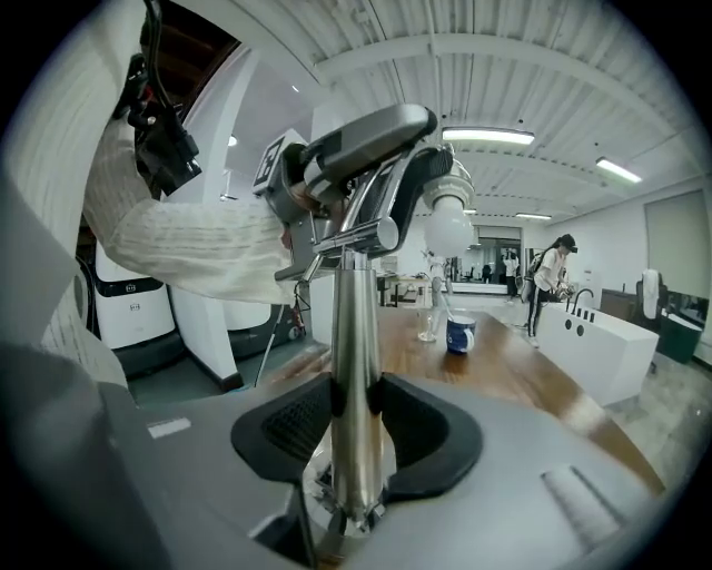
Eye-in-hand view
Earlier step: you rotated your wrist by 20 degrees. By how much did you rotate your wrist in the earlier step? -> 20 degrees.
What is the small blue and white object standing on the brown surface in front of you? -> It is a cup.
Is the gap between the camera and the upright post seen at <356, 367> smaller than 20 cm? Yes or no? -> yes
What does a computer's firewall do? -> It monitors network traffic and blocks connections that aren't allowed.
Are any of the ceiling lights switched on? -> Yes, there are lit lights on the ceiling.
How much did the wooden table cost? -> Can't tell from the photo.
